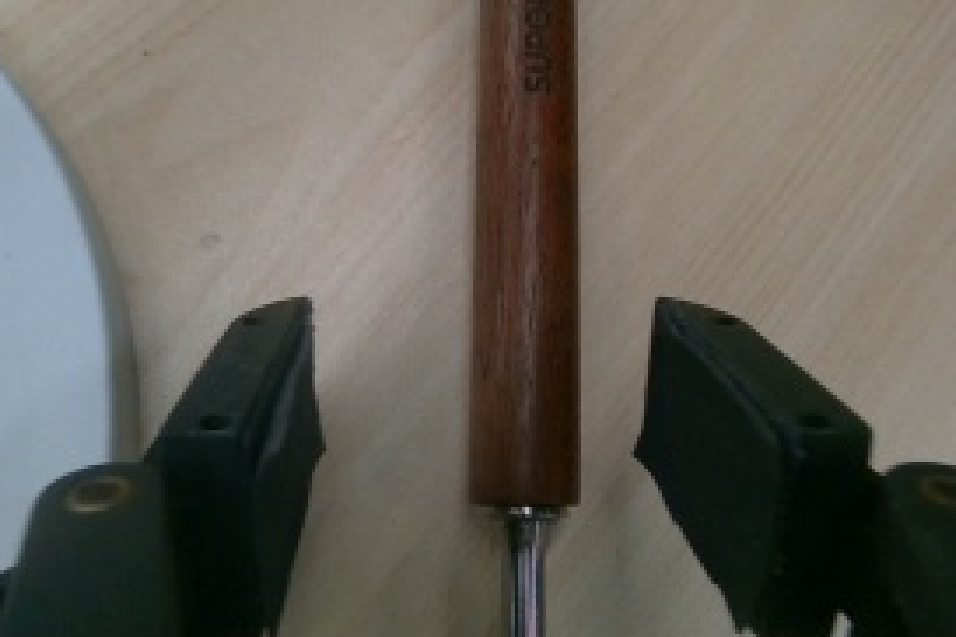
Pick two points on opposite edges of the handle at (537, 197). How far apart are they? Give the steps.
True span ≈ 1.6 cm
Opposite edges: (478, 197), (576, 197)
Span in pixels = 576 - 478 = 98 px
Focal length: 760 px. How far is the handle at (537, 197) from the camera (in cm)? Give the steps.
Distance from the camera = focal length * true span / span in pixels = 760 * 1.6 / 98 = 12.4 cm
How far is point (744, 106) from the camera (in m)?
0.151
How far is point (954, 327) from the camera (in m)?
0.142
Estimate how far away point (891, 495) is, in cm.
6.4
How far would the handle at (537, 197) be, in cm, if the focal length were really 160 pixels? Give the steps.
Distance from the camera = focal length * true span / span in pixels = 160 * 1.6 / 98 = 2.6 cm
